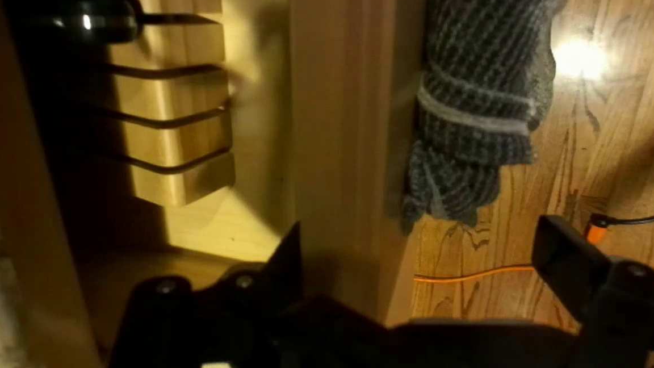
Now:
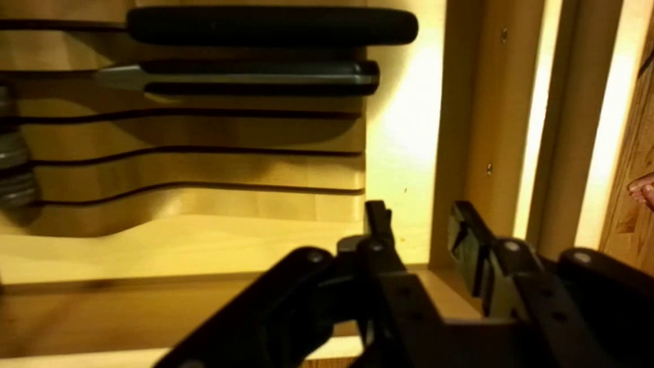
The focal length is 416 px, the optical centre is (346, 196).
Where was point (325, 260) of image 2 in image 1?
on the gripper
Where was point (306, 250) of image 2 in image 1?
on the gripper
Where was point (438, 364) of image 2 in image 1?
on the gripper
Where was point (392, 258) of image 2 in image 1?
on the gripper
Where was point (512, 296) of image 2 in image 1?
on the gripper
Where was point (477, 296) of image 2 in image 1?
on the gripper
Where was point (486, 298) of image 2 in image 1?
on the gripper
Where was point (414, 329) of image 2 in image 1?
on the gripper
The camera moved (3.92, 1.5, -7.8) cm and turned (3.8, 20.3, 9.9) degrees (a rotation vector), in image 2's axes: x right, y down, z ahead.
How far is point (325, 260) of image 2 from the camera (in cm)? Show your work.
Match in image 1: it moves with the camera, so can't triangulate
Depth: about 11.9 cm
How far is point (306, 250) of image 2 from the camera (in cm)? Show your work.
Match in image 1: it moves with the camera, so can't triangulate
Depth: about 12.2 cm
